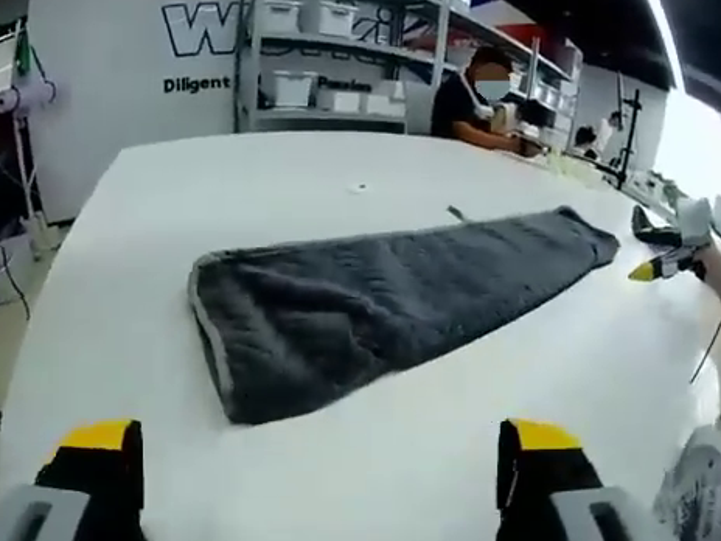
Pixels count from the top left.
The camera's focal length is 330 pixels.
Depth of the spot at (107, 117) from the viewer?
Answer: That's 1688 millimeters.
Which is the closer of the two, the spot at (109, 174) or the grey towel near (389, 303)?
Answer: That would be the grey towel near (389, 303).
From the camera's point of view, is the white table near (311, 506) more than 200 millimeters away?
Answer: no
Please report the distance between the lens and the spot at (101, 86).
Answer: Around 1526 millimeters.
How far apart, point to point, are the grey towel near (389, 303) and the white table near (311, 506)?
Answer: Roughly 157 millimeters in a straight line.
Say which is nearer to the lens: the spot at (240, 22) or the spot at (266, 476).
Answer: The spot at (266, 476) is nearer the lens.
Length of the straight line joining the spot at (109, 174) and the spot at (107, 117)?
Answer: 1958 millimeters
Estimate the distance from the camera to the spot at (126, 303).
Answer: 239 millimeters.
